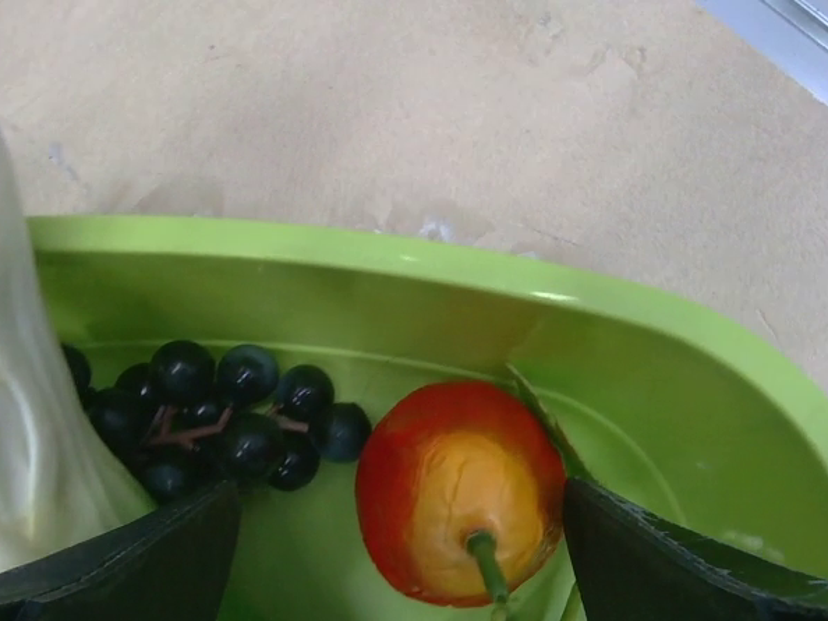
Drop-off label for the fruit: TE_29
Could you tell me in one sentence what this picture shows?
A robot's gripper is reaching into a green container that holds a red and orange tomato-like fruit with a green stem, a bunch of dark grapes and part of a pale, whitish object.
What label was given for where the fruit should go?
The fruit should go to the spot labelled TE_29.
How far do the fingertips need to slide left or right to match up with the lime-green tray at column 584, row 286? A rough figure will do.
38 millimetres right
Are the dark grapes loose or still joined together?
Still joined in a bunch
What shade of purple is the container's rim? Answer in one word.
Green
